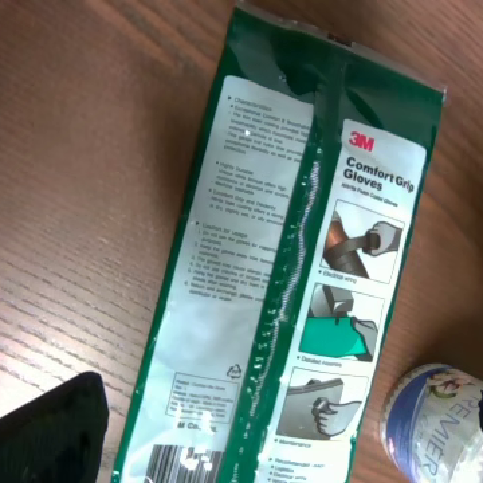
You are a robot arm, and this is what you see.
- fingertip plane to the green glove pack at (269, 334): 11.9 centimetres
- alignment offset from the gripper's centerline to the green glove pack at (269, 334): 1.4 centimetres left, 7.7 centimetres down
